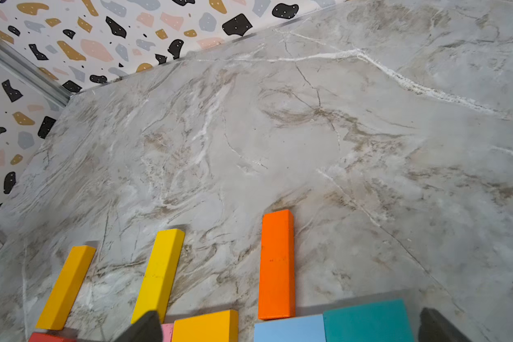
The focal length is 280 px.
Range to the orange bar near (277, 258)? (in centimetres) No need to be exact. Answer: 25 cm
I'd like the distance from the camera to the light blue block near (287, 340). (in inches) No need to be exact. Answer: 8 in
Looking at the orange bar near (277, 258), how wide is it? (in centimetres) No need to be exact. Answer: 3 cm
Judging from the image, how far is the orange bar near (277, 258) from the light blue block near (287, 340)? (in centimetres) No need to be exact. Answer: 6 cm
